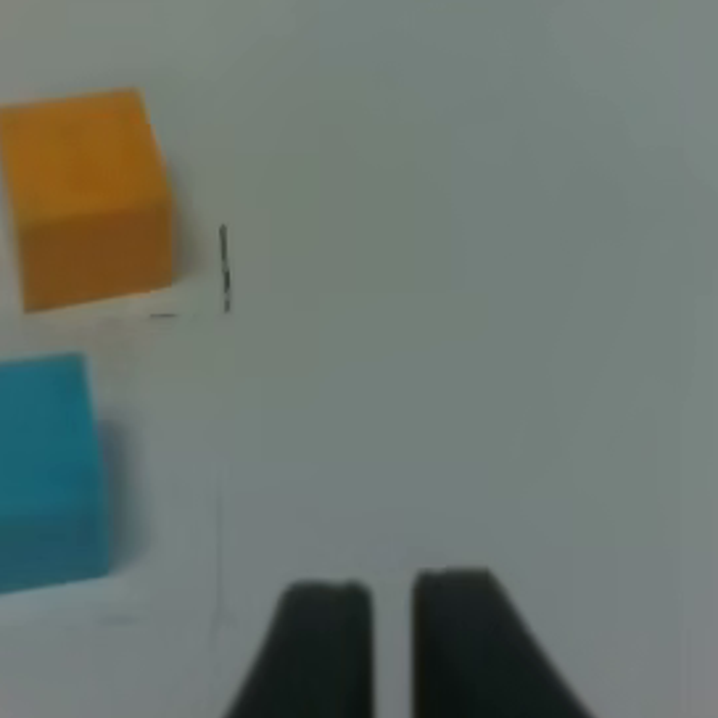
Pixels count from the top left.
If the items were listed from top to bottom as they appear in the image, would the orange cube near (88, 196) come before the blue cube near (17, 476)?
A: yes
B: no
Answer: A
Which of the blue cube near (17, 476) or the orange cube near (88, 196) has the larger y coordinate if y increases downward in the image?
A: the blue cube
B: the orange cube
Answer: A
